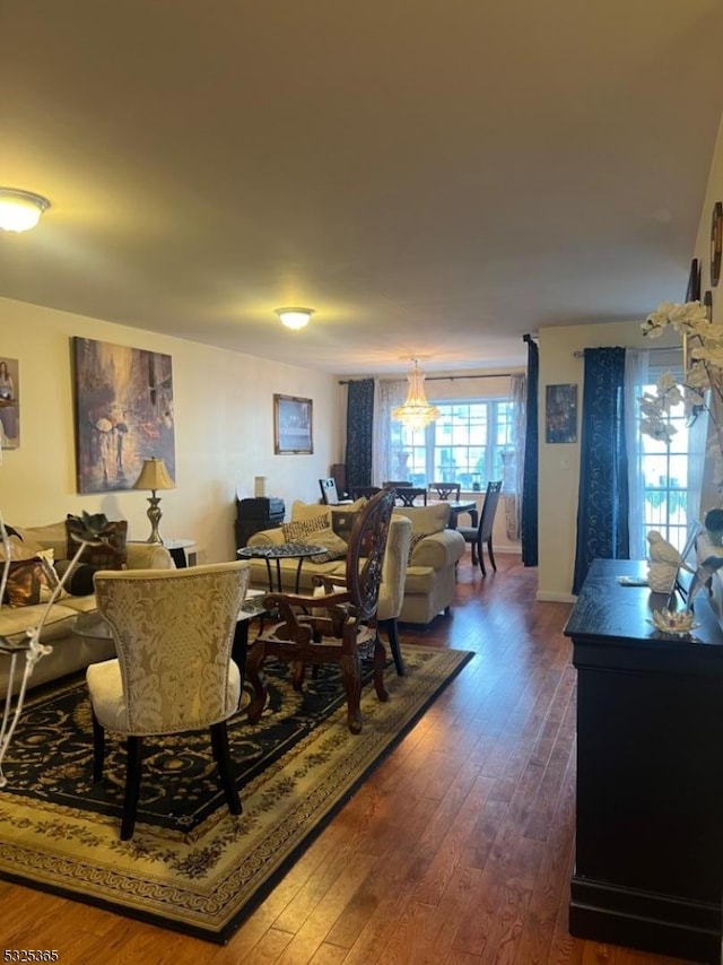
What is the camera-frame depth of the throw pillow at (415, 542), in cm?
534.4
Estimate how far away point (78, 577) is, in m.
4.31
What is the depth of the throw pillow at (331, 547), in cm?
566.8
